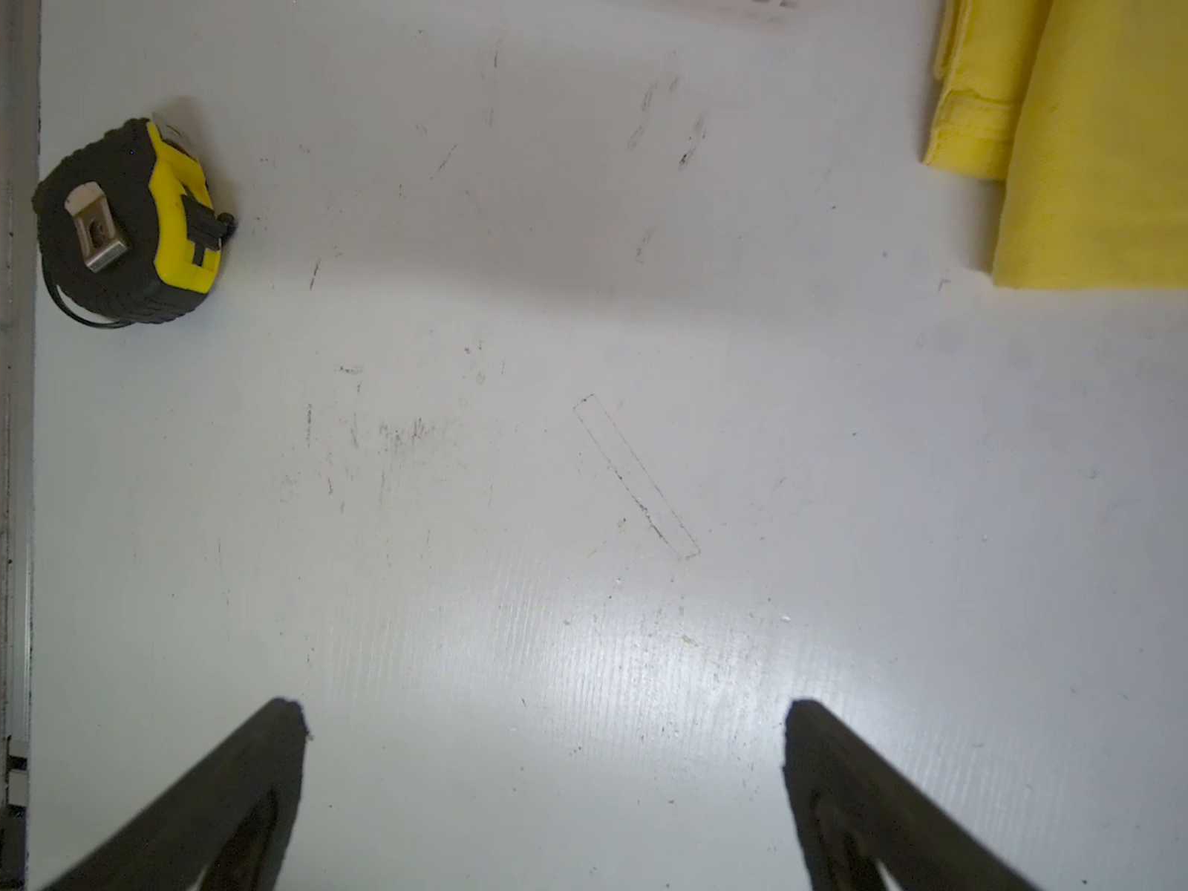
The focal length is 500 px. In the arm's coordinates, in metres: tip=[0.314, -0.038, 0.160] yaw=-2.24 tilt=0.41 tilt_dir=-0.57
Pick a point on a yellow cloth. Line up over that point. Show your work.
Yellow cloth: at (1099, 97)
Where the gripper would land: (553, 536)
Gap right in the picture ≈ 0.218 m
Gap up in the picture ≈ 0.172 m
Picture right, in the arm's axes = (cos(yaw), sin(yaw)) = (cos(-2.24), sin(-2.24)) = (-0.620, -0.784)
Picture up, in the arm's axes = (-sin(yaw), cos(yaw)) = (0.784, -0.620)
Move = gap right × picture right + gap up × picture up = 0.218 × (-0.620, -0.784) + 0.172 × (0.784, -0.620) = (0.000, -0.278) m
Goal = tip + move = (0.314, -0.038) + (0.000, -0.278) = (0.314, -0.316) m
Length of the move = √(0.000² + (-0.278)²) = 0.278 m
Lined up to begin with (within 0.02 m)? 0.278 ≥ 0.02, so no
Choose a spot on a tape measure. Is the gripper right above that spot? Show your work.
Tape measure: at (134, 233)
Where the gripper would land: (553, 536)
Gap right in the picture ≈ -0.178 m
Gap up in the picture ≈ 0.130 m
Picture right, in the arm's axes = (cos(yaw), sin(yaw)) = (cos(-2.24), sin(-2.24)) = (-0.620, -0.784)
Picture up, in the arm's axes = (-sin(yaw), cos(yaw)) = (0.784, -0.620)
Move = gap right × picture right + gap up × picture up = -0.178 × (-0.620, -0.784) + 0.130 × (0.784, -0.620) = (0.212, 0.059) m
Goal = tip + move = (0.314, -0.038) + (0.212, 0.059) = (0.526, 0.021) m
Length of the move = √(0.212² + 0.059²) = 0.220 m
Lined up (within 0.02 m)? 0.220 ≥ 0.02, so no
